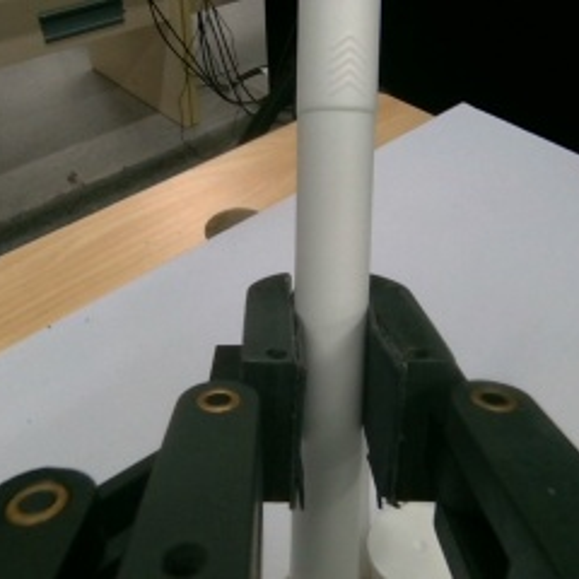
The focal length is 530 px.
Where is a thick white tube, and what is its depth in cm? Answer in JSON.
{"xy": [336, 66], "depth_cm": 8.2}
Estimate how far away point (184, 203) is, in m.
0.396
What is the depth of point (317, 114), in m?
0.085
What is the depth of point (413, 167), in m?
0.402
